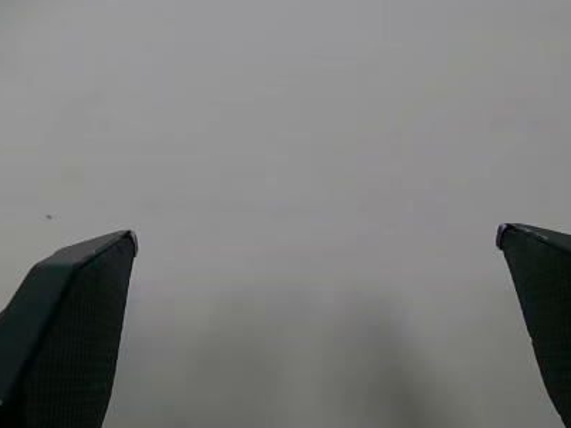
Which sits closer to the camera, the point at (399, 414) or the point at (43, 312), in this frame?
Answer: point at (43, 312)
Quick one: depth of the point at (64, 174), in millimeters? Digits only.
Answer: 174
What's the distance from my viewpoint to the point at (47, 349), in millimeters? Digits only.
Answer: 64
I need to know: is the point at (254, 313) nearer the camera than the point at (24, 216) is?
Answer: yes
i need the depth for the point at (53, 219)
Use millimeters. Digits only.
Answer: 159
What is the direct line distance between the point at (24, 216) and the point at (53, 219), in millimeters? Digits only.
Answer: 9
